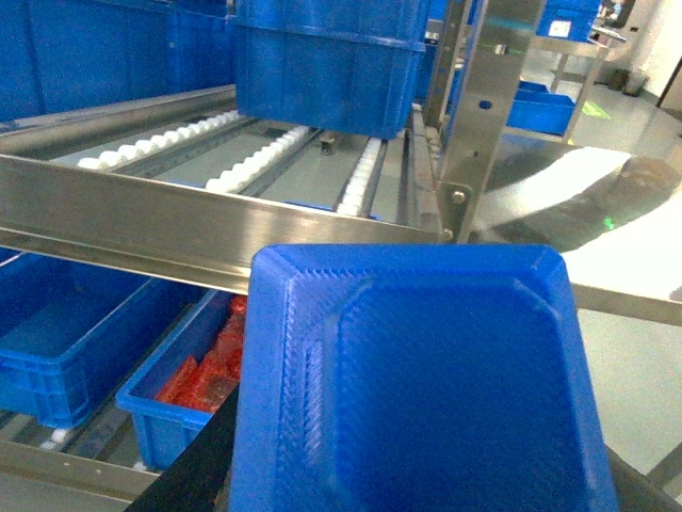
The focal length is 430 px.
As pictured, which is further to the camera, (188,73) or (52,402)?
(188,73)

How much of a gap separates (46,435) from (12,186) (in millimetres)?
579

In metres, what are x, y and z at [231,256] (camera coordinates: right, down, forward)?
(-0.112, -0.010, 0.401)

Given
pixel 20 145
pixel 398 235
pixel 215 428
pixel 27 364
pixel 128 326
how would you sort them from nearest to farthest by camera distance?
pixel 215 428
pixel 398 235
pixel 20 145
pixel 27 364
pixel 128 326

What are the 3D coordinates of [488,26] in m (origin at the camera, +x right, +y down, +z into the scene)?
(0.122, -0.215, 0.382)

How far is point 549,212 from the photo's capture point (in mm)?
755

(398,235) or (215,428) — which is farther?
(398,235)

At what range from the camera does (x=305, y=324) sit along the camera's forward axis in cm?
6.8

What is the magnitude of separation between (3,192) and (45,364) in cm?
40.7

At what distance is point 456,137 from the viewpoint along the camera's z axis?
440 millimetres

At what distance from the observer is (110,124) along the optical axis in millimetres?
612

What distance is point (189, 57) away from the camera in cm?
88.1

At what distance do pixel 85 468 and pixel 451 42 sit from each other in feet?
3.623

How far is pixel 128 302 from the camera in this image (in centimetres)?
85.8

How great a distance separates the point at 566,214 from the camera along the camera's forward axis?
29.75 inches

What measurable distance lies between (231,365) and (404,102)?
0.603m

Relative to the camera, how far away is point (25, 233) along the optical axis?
41.9cm

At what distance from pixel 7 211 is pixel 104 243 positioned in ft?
0.316

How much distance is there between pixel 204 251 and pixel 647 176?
0.990 meters

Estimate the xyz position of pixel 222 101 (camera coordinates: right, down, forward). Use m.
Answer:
(-0.282, -0.361, 0.935)

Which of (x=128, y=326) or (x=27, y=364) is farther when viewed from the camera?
(x=128, y=326)

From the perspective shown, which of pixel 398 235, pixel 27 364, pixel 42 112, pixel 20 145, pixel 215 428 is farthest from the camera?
pixel 27 364

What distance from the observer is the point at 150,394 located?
2.334 ft
